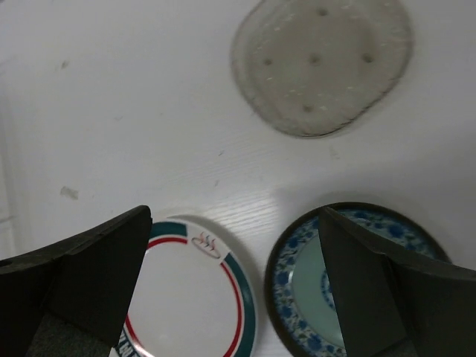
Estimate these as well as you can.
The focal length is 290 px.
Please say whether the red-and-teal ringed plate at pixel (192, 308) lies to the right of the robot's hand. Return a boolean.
False
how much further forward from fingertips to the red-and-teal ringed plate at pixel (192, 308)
Measured along the approach axis, the fingertips are short of the red-and-teal ringed plate at pixel (192, 308) by 6mm.
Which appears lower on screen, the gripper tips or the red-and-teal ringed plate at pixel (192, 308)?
In the picture, the red-and-teal ringed plate at pixel (192, 308) appears lower than the gripper tips.
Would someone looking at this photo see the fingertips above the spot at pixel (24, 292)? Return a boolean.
True.
